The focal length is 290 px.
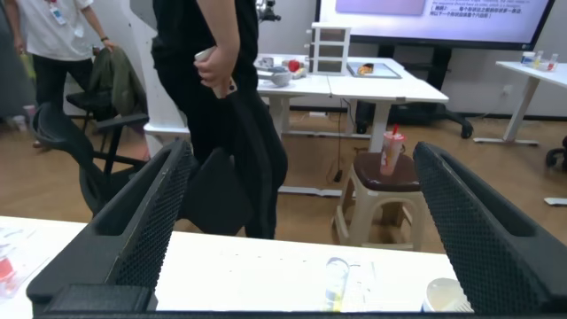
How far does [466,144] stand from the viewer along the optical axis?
2.556 meters

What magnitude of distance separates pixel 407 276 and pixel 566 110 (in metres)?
3.872

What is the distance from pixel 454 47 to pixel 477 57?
0.506 metres

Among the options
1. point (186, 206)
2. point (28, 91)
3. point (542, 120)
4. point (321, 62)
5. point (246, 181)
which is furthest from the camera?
point (542, 120)

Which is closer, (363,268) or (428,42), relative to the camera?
(363,268)

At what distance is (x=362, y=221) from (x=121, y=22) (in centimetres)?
291.8

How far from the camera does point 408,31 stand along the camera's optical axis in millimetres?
2521

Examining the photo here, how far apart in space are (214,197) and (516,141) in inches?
112.95

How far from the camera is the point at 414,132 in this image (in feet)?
9.150

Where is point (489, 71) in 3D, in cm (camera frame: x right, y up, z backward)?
(212.4, 93.0, -290.2)

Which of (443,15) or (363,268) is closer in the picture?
(363,268)

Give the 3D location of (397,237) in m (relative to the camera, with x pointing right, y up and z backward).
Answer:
(0.634, -0.407, -1.565)

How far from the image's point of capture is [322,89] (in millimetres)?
1533

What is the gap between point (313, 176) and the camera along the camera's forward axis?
210.0cm

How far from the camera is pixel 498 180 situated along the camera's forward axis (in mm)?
2063

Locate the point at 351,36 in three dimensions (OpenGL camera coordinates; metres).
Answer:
(0.632, 1.135, -2.586)

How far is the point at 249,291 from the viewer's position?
18.18 inches

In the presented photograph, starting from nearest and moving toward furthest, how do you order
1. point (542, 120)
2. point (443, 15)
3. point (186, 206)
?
point (186, 206) → point (443, 15) → point (542, 120)

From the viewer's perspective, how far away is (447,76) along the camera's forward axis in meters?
2.959

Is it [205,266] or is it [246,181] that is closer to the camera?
[205,266]

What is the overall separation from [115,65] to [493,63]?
3502 millimetres

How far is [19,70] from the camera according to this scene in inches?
101.90

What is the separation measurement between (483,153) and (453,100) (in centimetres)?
91.1
